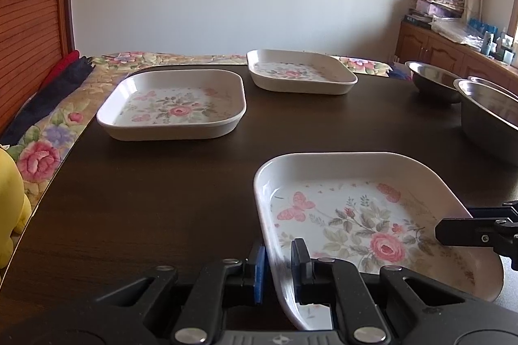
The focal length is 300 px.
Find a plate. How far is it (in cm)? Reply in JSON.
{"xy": [280, 64], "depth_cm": 46.5}
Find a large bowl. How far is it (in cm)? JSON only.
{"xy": [501, 125], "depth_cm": 27.2}
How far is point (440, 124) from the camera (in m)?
0.366
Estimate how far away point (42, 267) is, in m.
0.141
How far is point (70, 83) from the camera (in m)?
0.828
